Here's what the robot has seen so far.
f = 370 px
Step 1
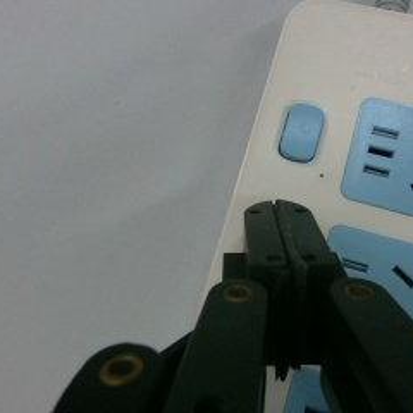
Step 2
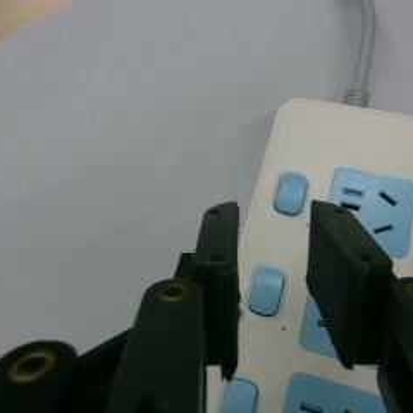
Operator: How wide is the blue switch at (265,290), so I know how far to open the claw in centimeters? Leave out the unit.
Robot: 1.2
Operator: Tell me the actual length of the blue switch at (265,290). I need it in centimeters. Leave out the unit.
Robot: 1.8
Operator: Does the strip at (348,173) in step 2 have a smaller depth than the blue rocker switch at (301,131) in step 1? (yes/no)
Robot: No
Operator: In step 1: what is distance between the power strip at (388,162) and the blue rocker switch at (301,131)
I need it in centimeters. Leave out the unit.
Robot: 2.8
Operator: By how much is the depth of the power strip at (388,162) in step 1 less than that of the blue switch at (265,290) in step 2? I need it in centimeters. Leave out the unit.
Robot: 3.2
